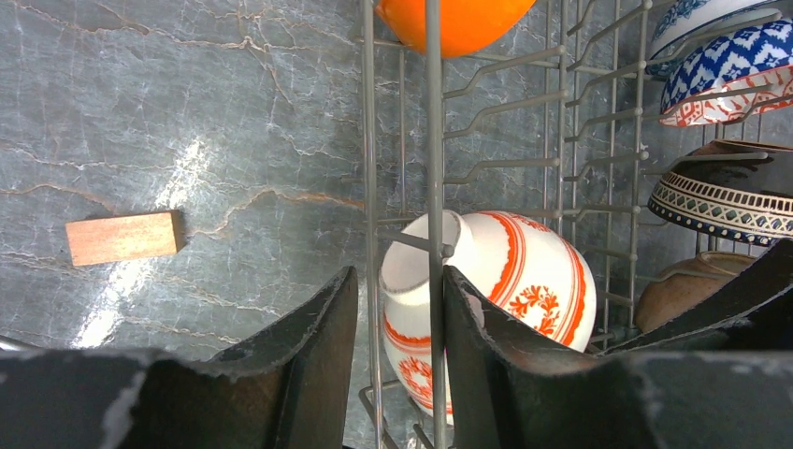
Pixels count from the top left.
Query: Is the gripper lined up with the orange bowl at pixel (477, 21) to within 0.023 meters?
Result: No
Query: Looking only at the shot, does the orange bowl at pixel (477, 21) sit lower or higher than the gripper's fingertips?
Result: The orange bowl at pixel (477, 21) is higher in the shot.
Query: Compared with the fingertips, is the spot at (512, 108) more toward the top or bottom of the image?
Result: The spot at (512, 108) is closer to the top edge than the fingertips.
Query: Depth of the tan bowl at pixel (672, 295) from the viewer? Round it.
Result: It's roughly 0.32 meters from the lens.
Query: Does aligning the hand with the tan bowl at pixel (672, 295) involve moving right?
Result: Yes
